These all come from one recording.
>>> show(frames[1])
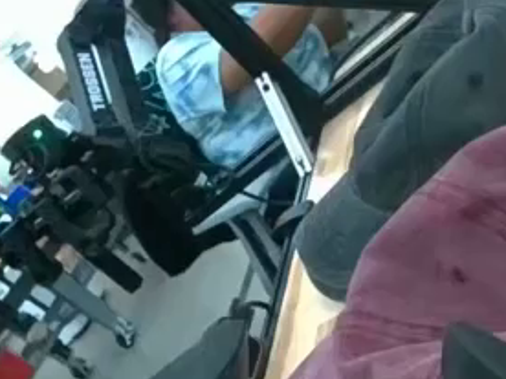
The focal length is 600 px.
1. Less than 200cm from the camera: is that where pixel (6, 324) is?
No
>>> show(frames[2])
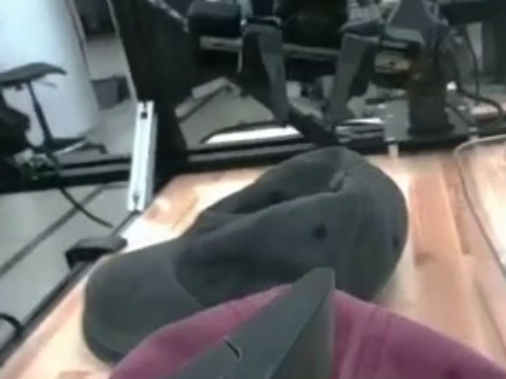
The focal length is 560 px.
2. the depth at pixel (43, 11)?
Approx. 417.1cm
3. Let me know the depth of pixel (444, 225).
Approx. 51.9cm
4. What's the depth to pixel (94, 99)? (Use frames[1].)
Approx. 92.7cm
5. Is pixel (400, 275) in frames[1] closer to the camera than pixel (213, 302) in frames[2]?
Yes
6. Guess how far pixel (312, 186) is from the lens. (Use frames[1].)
Approx. 69.3cm
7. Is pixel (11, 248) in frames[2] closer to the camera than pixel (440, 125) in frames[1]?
No
